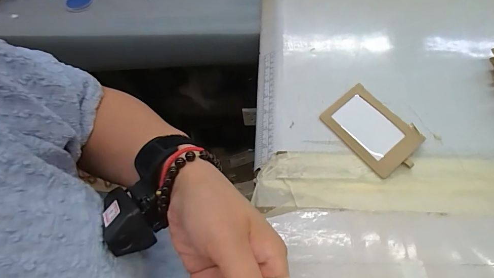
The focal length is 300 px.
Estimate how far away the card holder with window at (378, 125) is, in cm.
38.2
